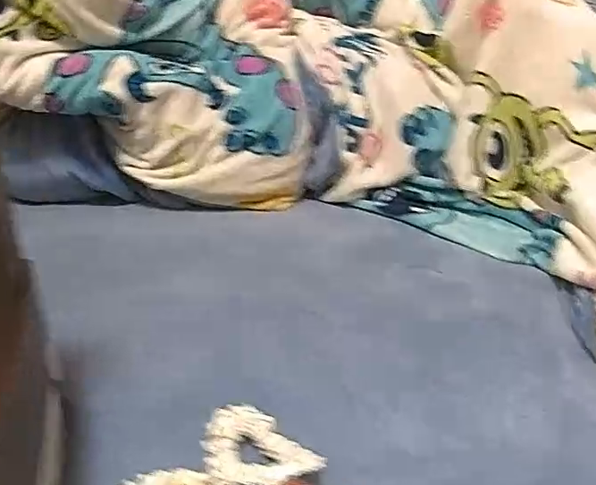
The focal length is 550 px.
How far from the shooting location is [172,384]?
388 mm

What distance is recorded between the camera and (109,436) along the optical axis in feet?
1.104

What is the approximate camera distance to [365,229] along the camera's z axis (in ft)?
2.090

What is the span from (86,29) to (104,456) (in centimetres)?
49.3

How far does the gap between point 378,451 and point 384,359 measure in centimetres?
9.9

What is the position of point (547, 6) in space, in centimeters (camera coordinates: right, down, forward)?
(33.6, -30.9, 61.0)

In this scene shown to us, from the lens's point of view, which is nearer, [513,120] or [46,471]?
[46,471]

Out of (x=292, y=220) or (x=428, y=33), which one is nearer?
(x=292, y=220)

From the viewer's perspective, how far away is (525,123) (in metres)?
0.652

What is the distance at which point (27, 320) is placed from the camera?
0.879 ft

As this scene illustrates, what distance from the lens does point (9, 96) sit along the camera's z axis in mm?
563

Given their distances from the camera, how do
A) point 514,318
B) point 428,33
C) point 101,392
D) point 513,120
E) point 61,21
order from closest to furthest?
point 101,392
point 514,318
point 61,21
point 513,120
point 428,33

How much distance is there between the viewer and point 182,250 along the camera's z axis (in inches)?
22.76

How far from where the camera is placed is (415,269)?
563 millimetres

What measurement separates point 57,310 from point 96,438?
17.7cm

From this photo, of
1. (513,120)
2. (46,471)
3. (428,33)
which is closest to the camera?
(46,471)

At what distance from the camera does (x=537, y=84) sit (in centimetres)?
63.0

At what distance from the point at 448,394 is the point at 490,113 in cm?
40.3

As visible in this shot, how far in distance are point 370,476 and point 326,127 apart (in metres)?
0.445

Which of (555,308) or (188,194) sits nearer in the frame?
(555,308)

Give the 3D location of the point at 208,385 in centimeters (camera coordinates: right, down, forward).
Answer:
(-6.5, 10.5, 39.2)

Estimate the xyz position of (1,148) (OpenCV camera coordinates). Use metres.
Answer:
(-0.392, -0.144, 0.664)

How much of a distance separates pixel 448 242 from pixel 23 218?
1.741ft
